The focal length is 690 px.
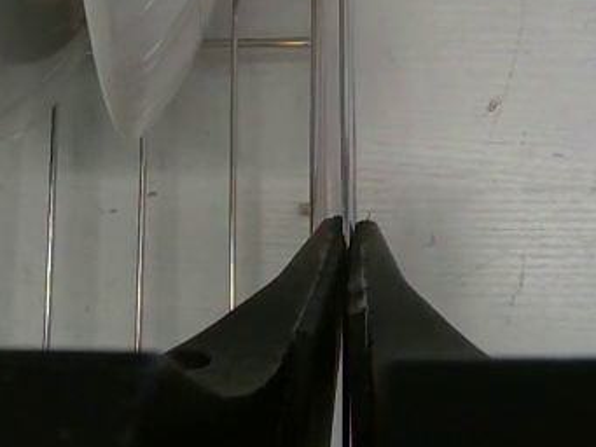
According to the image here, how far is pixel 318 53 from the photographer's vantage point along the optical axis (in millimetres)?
240

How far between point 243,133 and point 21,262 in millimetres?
91

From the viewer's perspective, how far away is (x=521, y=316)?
0.22m

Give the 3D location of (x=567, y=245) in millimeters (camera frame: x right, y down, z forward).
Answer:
(90, 8, 221)

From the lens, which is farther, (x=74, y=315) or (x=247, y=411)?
(x=74, y=315)

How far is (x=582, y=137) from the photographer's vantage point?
22.1cm

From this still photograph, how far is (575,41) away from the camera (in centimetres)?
22.2

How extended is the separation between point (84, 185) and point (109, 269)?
0.103 ft

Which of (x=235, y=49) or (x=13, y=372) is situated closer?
(x=13, y=372)

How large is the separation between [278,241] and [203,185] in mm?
33

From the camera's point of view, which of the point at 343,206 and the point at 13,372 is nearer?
the point at 13,372

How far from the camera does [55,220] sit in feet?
0.84

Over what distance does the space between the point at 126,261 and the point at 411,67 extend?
121mm

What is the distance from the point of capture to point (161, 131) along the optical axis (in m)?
0.25

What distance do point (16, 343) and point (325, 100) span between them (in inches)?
5.44

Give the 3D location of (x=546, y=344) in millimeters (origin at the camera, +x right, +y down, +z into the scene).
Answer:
(82, 40, 222)

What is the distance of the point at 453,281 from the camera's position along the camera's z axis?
228 millimetres

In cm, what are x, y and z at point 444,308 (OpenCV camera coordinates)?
(4.9, 2.8, 22.9)

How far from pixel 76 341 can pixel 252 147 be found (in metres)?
0.09

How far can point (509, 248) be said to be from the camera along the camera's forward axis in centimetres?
22.5

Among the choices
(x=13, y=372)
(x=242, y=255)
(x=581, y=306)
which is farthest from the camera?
(x=242, y=255)

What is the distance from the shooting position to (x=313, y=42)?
0.24m

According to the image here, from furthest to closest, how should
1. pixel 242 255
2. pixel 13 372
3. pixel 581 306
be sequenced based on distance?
pixel 242 255 > pixel 581 306 > pixel 13 372
